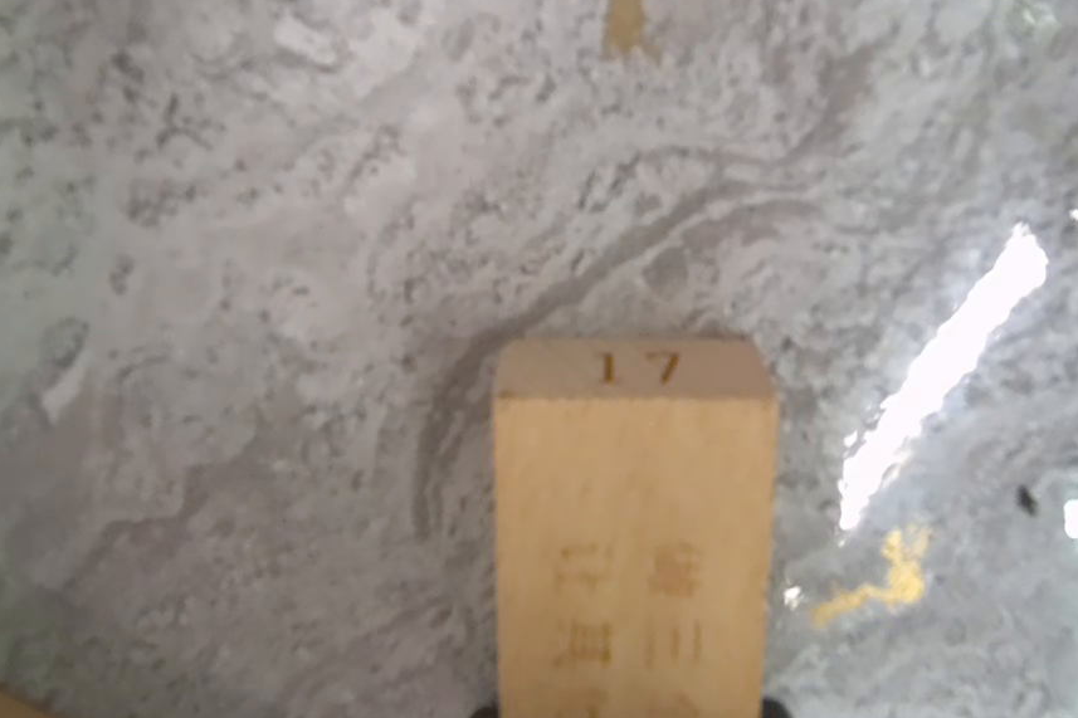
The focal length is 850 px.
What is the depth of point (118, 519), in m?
0.09
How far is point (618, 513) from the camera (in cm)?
7.4
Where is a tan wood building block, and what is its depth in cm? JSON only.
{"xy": [634, 425], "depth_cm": 7.2}
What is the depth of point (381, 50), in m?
0.08
